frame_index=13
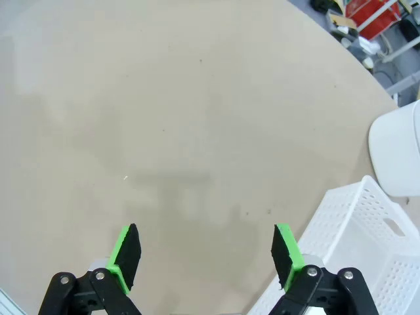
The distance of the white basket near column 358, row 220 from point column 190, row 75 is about 288 mm.
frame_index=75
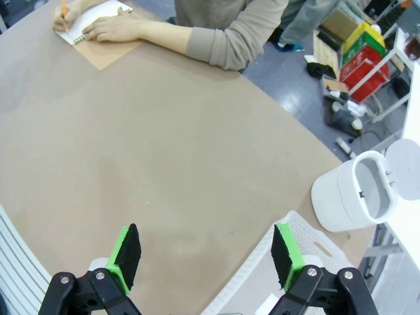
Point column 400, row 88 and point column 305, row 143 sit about 2719 mm from each other.
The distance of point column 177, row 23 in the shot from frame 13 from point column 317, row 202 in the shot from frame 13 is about 288 mm.
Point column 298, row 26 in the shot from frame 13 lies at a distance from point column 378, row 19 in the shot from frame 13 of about 1759 mm.
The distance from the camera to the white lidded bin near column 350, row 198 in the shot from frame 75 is 357 mm.
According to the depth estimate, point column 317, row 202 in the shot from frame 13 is 273 mm from the camera.
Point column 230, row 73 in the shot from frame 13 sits 274 mm from the camera.
